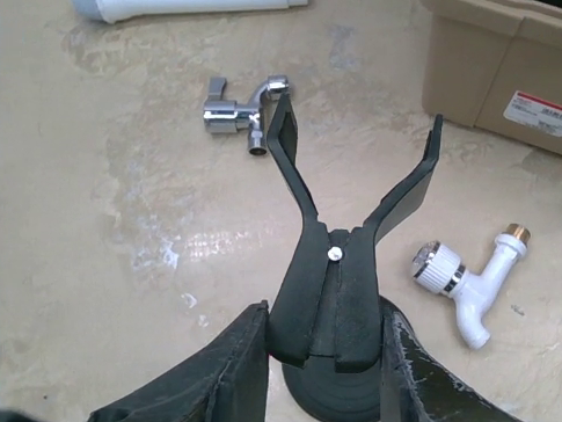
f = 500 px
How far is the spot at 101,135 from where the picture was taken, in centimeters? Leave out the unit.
50.7

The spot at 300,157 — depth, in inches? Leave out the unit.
18.5

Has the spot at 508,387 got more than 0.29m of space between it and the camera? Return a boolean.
True

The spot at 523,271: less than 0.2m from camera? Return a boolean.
False

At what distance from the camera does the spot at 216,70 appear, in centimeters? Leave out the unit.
51.7

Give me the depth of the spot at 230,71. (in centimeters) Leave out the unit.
51.4

